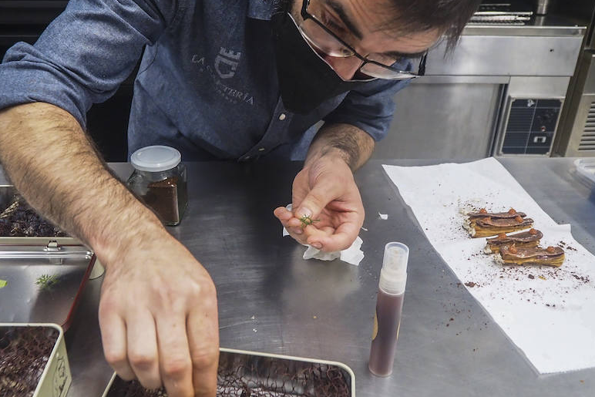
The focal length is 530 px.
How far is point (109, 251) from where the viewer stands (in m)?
0.78

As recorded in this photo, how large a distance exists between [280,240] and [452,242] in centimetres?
38

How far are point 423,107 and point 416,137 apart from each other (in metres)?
0.16

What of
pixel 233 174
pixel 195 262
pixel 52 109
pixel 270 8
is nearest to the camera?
pixel 195 262

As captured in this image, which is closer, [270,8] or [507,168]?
[270,8]

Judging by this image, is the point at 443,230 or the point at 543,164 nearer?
the point at 443,230

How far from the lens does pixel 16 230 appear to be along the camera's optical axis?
104 cm

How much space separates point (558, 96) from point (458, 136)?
48cm

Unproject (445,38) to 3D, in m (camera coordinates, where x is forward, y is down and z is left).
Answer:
(0.97, -0.30, -0.27)

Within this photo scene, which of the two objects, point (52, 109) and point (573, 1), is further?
point (573, 1)

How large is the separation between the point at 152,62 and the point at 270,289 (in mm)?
809

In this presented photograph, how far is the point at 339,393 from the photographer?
30.9 inches

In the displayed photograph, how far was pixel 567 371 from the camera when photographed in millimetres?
914

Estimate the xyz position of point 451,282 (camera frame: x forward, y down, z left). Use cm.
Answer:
(110, 16, -30)

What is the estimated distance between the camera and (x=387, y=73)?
1.03 meters

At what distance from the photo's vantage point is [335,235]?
1.07m

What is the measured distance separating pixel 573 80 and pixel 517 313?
1919mm

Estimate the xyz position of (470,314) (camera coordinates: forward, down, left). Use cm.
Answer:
(102, 21, -32)

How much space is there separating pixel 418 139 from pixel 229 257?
5.55 feet

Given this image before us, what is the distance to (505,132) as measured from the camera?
256 centimetres

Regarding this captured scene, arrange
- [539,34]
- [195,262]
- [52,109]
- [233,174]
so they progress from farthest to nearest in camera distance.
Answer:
[539,34], [233,174], [52,109], [195,262]

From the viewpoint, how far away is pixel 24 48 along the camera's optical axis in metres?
0.96

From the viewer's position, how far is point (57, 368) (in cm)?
75
